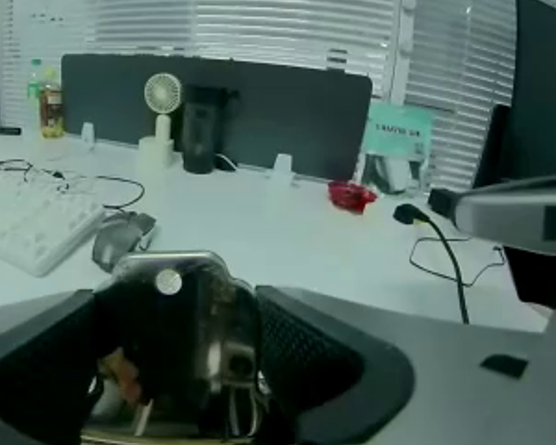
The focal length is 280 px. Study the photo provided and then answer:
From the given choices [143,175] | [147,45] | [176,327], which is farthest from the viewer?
[147,45]

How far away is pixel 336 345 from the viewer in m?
0.082

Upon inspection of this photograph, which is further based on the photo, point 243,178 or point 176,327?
point 243,178

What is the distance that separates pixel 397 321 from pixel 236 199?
44.8 centimetres

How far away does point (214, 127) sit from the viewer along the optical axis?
0.559 metres

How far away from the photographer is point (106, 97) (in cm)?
57.0

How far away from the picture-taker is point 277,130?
0.611 meters

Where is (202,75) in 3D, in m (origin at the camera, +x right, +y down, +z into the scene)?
(-0.151, -0.327, 0.551)

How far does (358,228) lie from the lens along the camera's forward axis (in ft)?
1.663

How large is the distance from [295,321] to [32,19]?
3.642 ft

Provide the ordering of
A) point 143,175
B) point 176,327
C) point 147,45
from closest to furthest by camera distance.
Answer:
point 176,327 → point 143,175 → point 147,45

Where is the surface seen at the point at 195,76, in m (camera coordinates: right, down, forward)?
(-0.170, -0.325, 0.553)

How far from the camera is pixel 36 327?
0.061m

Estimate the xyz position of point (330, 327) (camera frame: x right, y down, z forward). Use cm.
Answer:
(1.7, 3.1, 8.8)

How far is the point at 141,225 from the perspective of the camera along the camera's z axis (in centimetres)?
31.5

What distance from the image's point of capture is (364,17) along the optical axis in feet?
1.830

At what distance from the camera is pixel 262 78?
0.558 meters

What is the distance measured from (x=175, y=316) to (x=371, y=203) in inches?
20.74

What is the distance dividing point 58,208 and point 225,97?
16.31 inches

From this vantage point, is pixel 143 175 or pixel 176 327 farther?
pixel 143 175

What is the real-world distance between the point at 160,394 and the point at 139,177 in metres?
0.494

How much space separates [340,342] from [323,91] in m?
0.582

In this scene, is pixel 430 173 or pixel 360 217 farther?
pixel 430 173
